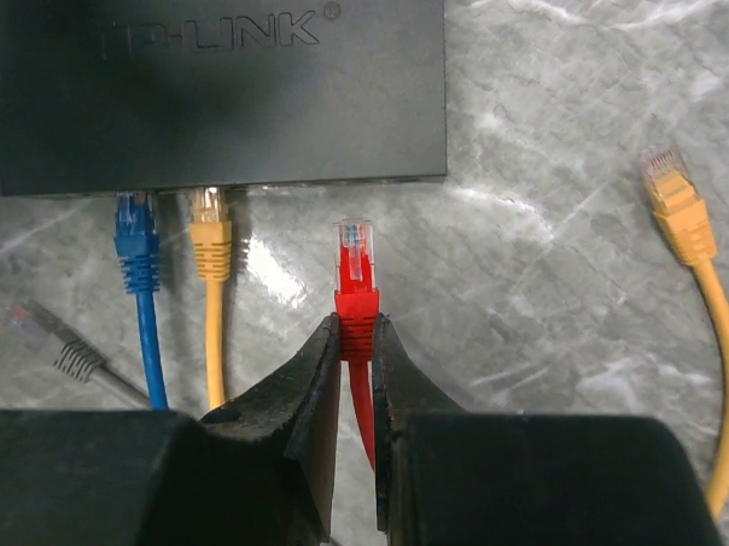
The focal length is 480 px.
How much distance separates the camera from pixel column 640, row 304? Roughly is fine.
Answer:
17 centimetres.
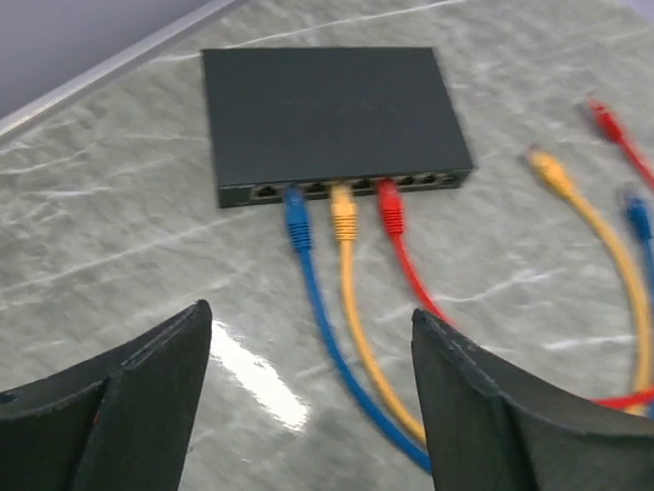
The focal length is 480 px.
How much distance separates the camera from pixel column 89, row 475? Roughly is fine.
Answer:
8 centimetres.
